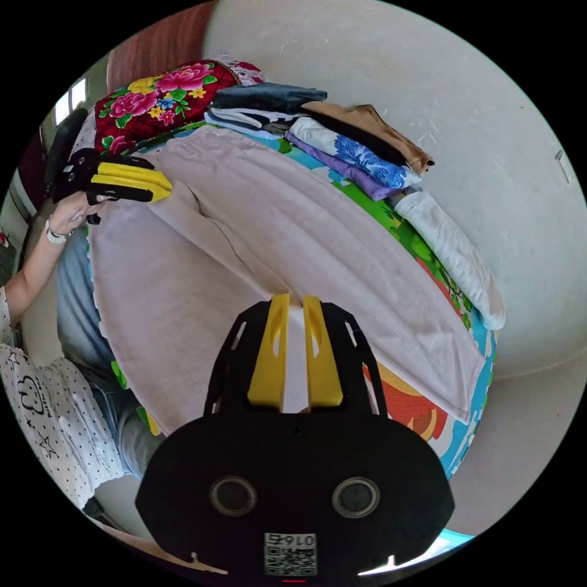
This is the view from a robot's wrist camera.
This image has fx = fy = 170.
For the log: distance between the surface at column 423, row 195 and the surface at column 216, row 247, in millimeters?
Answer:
686 millimeters.
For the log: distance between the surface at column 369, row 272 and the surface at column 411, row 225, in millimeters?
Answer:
317 millimeters.
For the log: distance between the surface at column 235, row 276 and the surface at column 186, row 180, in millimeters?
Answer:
325 millimeters.
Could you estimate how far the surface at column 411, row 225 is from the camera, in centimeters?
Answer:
44.3 centimeters.
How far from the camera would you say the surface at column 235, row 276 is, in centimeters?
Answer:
25.6 centimeters.
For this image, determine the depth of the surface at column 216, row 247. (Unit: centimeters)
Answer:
25.8 centimeters.
